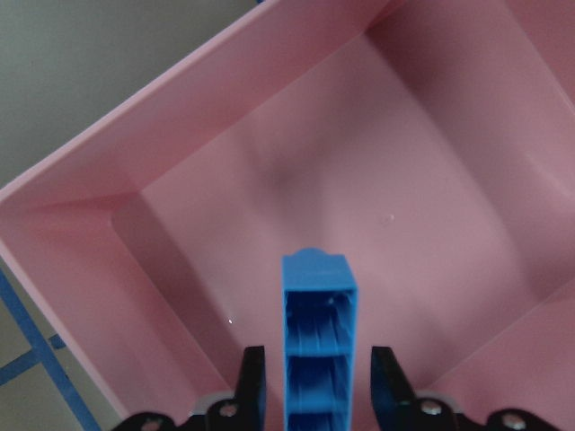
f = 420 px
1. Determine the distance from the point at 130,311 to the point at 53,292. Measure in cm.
5.5 centimetres
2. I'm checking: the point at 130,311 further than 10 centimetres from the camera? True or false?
True
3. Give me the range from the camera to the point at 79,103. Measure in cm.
28.0 centimetres
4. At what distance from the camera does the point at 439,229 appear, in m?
0.286 metres
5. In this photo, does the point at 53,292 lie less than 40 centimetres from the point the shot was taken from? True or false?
True
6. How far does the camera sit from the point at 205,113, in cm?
23.4 centimetres
